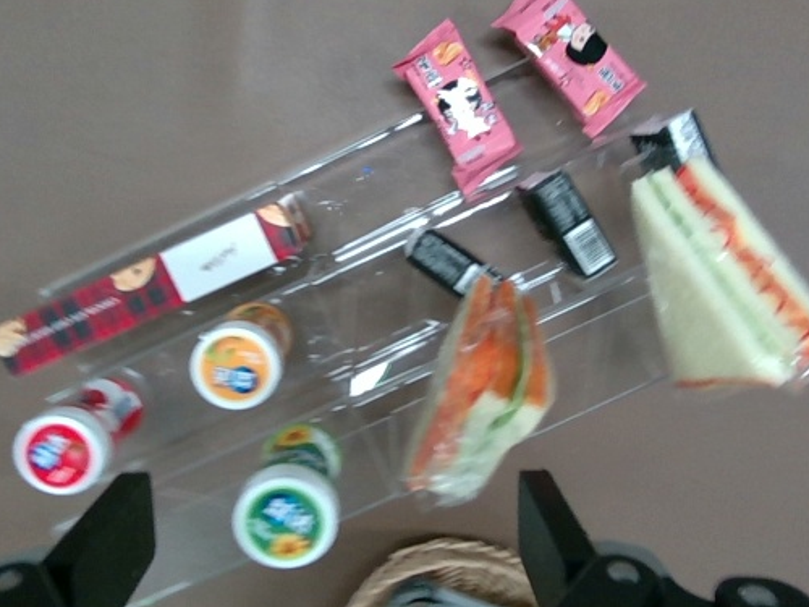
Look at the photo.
Prompt: how far left-right is the sandwich at (741, 322) relative to the hand
Report lengths in centimeters.
Response: Right by 19.8 cm

Prompt: For the next grasp on the pink snack pack at (576, 60), shift left or shift right?
Response: Right

Prompt: What is the depth gap between the gripper fingertips and the pink snack pack at (576, 60), along the approach direction only (centimeters)?
Response: 34.5 cm

Prompt: Project the fingertip-to-sandwich at (741, 322) vector onto the approach axis: how long is it (centimeters)?
Response: 17.3 cm

Prompt: My hand camera: how far up or down to the pink snack pack at (576, 60) from my aim (centimeters)?
Response: Up by 16.6 cm

